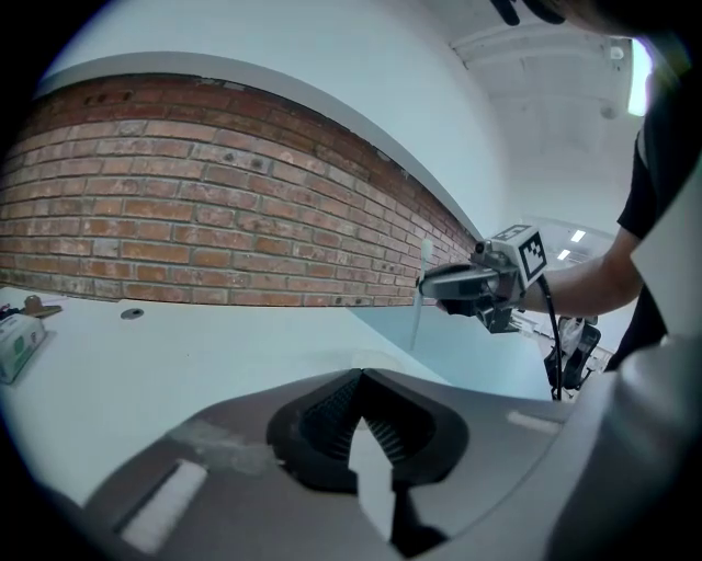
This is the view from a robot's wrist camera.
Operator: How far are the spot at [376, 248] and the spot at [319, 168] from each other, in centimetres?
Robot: 38.0 centimetres
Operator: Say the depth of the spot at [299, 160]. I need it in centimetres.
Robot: 42.5 centimetres
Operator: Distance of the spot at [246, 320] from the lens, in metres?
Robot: 0.388 metres
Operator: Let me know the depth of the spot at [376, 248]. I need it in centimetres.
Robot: 69.4 centimetres
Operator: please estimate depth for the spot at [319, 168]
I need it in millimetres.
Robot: 465 millimetres
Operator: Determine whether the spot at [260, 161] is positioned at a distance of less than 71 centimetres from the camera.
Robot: Yep
